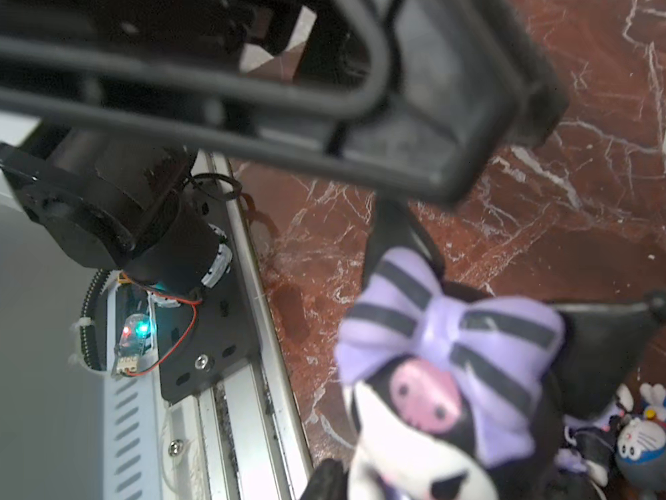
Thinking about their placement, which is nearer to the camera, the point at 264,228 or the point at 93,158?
the point at 93,158

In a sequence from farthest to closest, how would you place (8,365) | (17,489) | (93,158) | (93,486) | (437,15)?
(8,365) → (17,489) → (93,486) → (93,158) → (437,15)

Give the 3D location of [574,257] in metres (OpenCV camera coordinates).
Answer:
(0.160, 0.005, 0.277)

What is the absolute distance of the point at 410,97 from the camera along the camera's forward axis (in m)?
0.053

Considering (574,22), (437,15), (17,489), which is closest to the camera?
(437,15)

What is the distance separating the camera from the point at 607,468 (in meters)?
0.198

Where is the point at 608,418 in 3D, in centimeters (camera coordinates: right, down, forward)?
(13.4, 7.7, 20.4)

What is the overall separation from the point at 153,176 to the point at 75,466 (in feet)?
0.639

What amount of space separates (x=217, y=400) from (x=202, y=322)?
5.6 cm

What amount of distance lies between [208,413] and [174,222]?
0.408 feet

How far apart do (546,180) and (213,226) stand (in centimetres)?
27.0

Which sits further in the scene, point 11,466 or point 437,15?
point 11,466

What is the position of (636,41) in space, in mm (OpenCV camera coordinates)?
(269, -174, 350)

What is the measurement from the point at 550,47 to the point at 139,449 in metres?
0.449

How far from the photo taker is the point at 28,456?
0.372 metres

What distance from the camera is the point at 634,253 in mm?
260

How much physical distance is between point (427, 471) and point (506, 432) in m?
0.013

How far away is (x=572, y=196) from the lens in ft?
0.981

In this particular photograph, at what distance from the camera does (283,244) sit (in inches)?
15.22

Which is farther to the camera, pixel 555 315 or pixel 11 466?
pixel 11 466

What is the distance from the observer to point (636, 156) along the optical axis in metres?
0.294

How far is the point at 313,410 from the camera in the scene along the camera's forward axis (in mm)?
300

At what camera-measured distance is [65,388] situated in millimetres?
393
